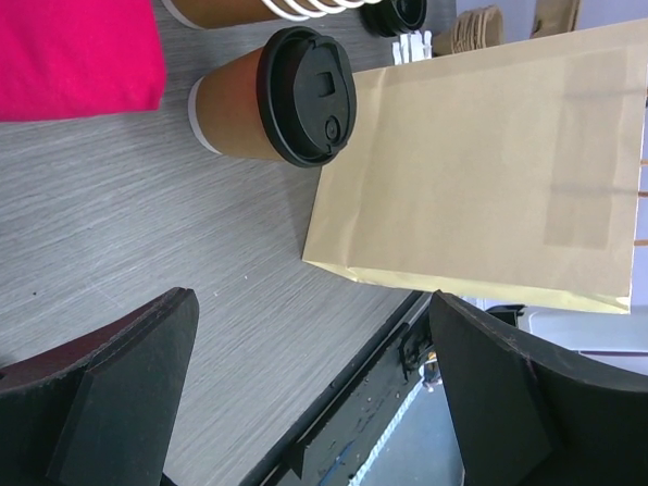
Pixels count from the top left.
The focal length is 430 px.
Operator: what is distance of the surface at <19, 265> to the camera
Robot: Looks like 22.9cm.
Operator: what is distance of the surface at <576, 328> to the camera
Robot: Looks like 55.1cm.
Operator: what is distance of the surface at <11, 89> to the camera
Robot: Looks like 20.7cm.
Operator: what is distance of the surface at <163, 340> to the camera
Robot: Looks like 11.5cm.
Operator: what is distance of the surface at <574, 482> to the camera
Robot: Looks like 6.9cm.
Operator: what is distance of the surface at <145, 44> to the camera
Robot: Looks like 24.9cm.
